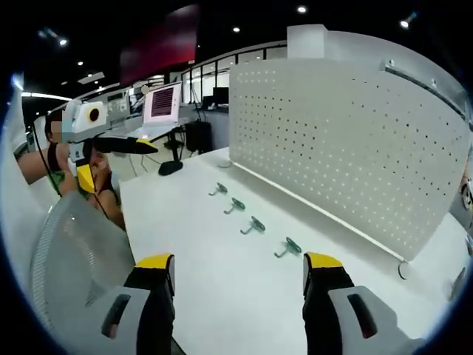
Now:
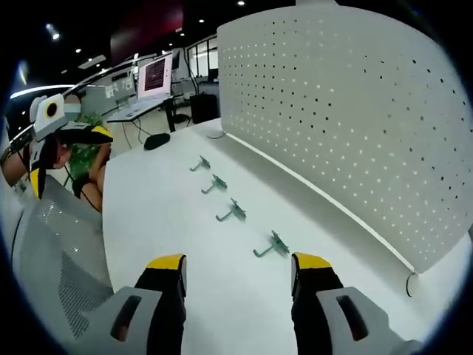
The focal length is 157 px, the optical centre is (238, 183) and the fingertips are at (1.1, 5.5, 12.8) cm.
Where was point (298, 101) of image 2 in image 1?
[297, 136]
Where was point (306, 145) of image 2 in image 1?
[305, 172]
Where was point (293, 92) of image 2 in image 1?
[293, 125]
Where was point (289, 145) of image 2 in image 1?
[291, 173]
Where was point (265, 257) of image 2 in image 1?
[284, 257]
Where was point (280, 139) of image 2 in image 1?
[283, 168]
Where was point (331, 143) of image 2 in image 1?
[324, 169]
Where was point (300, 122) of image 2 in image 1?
[299, 153]
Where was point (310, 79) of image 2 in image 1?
[308, 113]
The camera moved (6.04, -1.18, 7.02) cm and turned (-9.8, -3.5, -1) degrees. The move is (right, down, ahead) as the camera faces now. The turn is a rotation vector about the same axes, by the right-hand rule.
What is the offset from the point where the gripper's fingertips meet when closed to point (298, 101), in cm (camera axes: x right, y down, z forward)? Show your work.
Same point in image 1: (297, 136)
Lens distortion: too large to triangulate
Depth by eye: about 24.8 cm
Right of the camera: about 11.0 cm
Down from the camera: about -15.2 cm
From the fingertips = (right, down, depth) - fingertips = (11.0, -15.2, 24.8) - (1.1, 5.5, 12.8) = (9.9, -20.7, 12.0) cm
Between the fingers? no
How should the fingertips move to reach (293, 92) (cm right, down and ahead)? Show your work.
Same point in image 1: (293, 125)
Lens distortion: too large to triangulate
Depth by eye: about 24.4 cm
Right of the camera: about 10.3 cm
Down from the camera: about -17.1 cm
From the fingertips = (right, down, depth) - fingertips = (10.3, -17.1, 24.4) - (1.1, 5.5, 12.8) = (9.2, -22.6, 11.6) cm
Between the fingers? no
